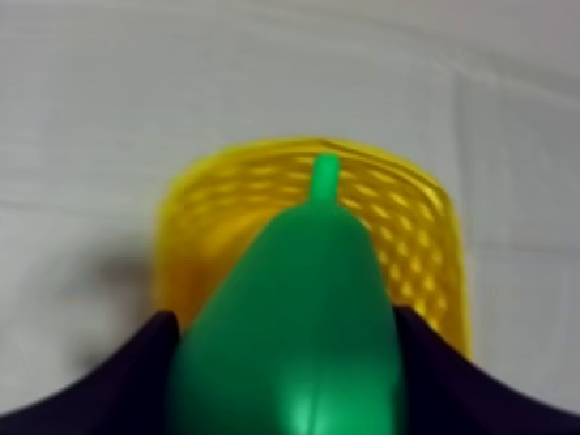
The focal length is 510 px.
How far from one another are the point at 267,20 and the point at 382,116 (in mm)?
134

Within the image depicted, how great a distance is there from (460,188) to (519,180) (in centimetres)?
6.9

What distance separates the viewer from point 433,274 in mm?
317

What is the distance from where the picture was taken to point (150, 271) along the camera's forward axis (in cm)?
34.8

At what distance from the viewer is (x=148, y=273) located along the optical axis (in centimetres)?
34.7

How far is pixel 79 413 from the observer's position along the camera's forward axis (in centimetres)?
7.3

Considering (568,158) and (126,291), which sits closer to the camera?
(126,291)

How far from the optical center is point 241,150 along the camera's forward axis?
274 millimetres

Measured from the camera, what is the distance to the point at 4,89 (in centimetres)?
36.1

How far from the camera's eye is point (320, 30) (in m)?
0.44

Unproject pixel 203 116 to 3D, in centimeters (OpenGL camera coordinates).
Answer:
(-6.8, 7.9, -39.0)

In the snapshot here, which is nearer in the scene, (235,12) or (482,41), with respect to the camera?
(235,12)

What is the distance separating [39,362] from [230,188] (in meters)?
0.18

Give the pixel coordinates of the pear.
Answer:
(289,344)

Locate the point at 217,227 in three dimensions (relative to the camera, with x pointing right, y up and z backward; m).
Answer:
(-0.048, -0.007, -0.337)

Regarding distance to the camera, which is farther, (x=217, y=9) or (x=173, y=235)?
(x=217, y=9)

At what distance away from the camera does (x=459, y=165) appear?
428 mm

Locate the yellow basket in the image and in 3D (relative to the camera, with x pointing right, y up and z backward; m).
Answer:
[425, 246], at (0.088, -0.019, -0.325)

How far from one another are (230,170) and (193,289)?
0.272 ft
